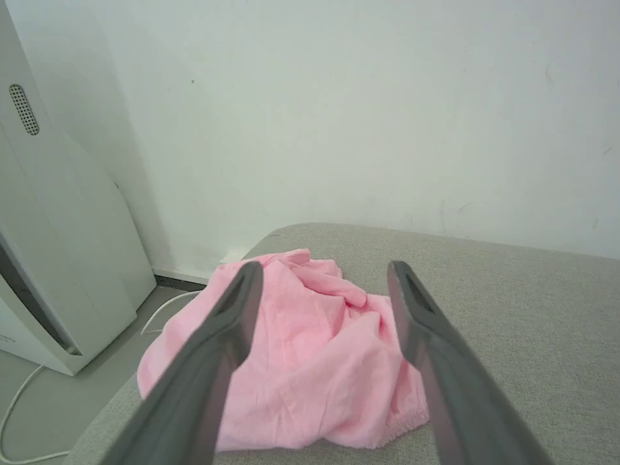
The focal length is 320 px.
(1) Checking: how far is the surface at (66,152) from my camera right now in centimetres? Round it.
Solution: 65
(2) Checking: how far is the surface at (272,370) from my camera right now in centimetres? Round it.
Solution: 25
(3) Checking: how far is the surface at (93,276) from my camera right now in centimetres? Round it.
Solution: 76
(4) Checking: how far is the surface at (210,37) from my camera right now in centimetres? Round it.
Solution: 60
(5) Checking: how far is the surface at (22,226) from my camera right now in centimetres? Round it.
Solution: 59
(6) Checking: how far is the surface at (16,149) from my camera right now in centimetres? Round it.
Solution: 56
